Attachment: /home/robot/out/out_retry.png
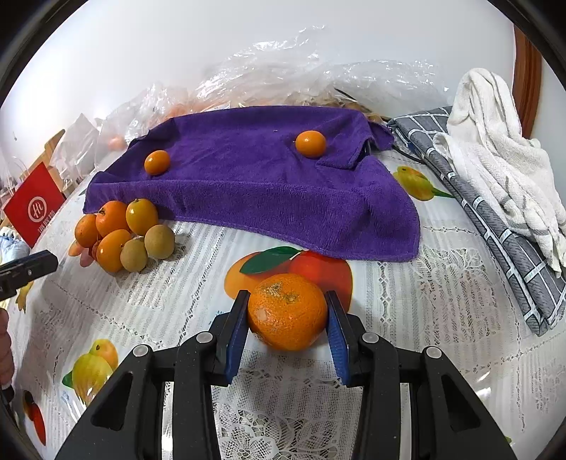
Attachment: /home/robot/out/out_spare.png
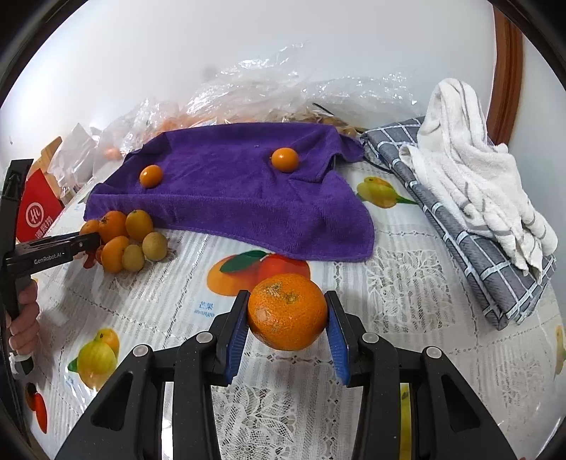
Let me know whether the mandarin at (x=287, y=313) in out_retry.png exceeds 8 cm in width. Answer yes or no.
no

